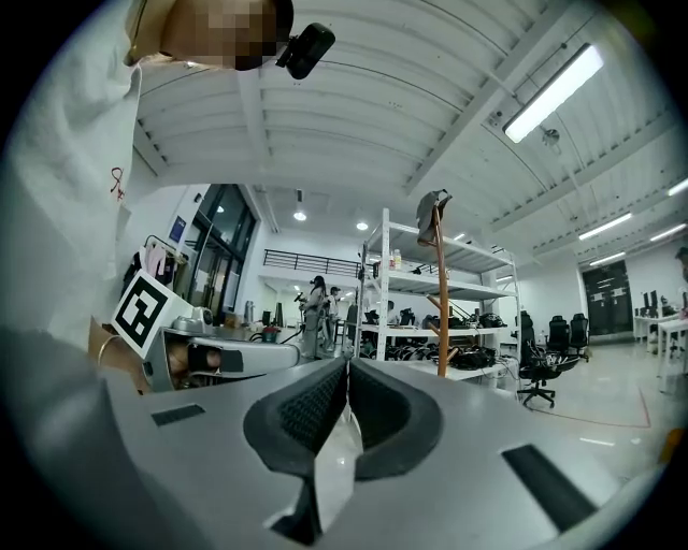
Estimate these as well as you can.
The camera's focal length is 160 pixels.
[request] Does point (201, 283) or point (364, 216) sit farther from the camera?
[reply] I think point (364, 216).
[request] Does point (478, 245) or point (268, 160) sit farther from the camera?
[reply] I think point (478, 245).
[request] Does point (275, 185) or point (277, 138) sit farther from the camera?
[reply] I think point (275, 185).
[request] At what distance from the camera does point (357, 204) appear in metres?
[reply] Maybe 4.88 m.
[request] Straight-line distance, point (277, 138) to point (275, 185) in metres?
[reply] Around 0.60 m.
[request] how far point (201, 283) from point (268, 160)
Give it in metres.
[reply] Roughly 3.62 m.
